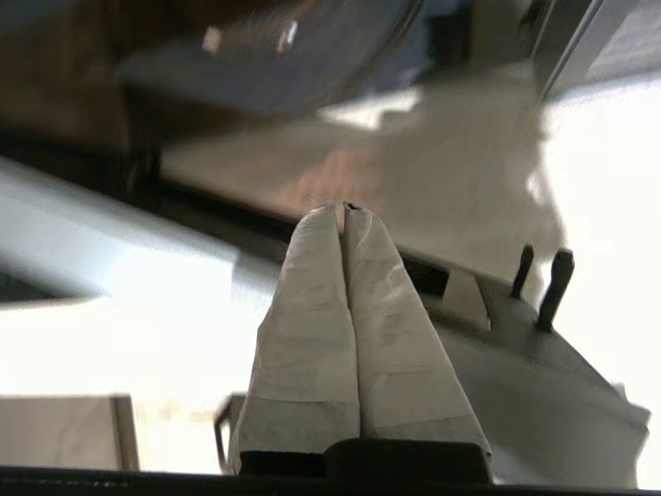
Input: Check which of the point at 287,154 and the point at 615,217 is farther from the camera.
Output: The point at 287,154
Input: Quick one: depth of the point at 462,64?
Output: About 36.5 centimeters
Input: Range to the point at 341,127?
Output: About 40.0 centimeters
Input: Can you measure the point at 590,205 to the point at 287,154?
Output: About 24.6 centimeters
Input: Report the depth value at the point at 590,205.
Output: About 35.2 centimeters
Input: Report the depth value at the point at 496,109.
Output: About 36.6 centimeters
